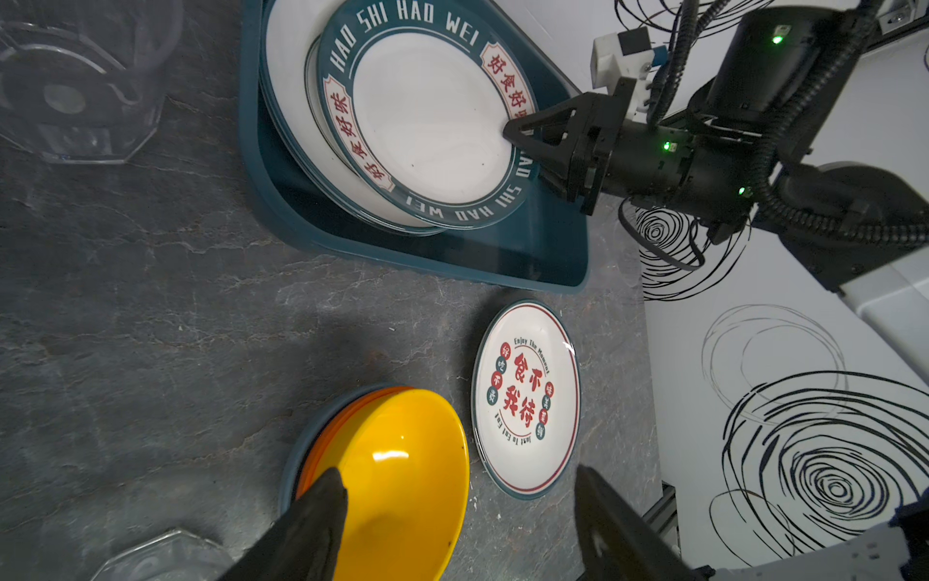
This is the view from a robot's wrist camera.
How far to the left or right of where the gripper is pointing is the blue bowl near (287, 470)?
(A) right 96 millimetres
(B) left 96 millimetres
Answer: B
Report the distance the blue bowl near (287, 470) lies ahead of the fingertips along the gripper's heading.
(A) 62 millimetres
(B) 126 millimetres
(C) 30 millimetres
Answer: A
